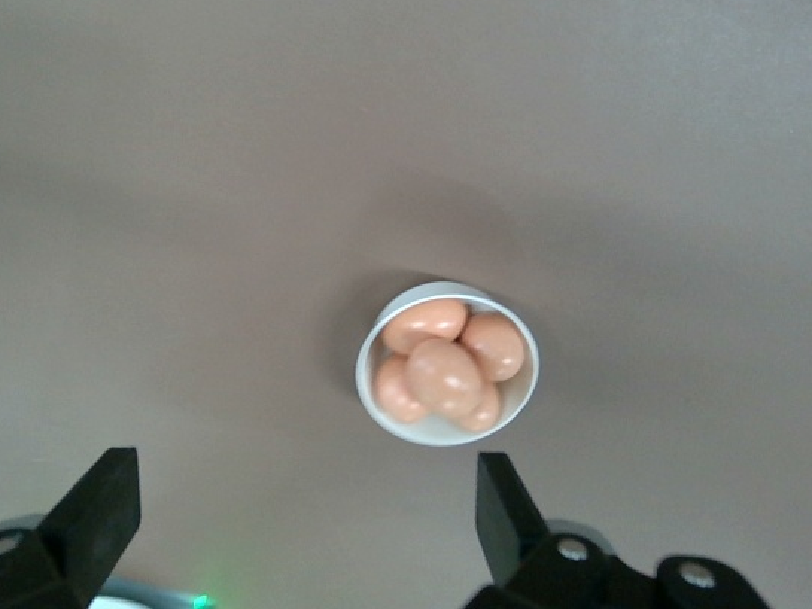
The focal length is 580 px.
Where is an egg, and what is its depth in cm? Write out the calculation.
Pixel: (441, 317)
Edges: (383, 339), (467, 311)
Size in the image = √((467 - 383)² + (339 - 311)²) = 89 px
Physical size ≈ 5.8 cm
Depth = focal length × physical size / size in the image = 580 × 5.8 / 89 = 37.8 cm
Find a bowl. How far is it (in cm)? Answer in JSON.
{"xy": [434, 431], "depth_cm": 40.5}
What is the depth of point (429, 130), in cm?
36.6
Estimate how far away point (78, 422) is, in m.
0.459
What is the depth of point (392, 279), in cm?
40.6
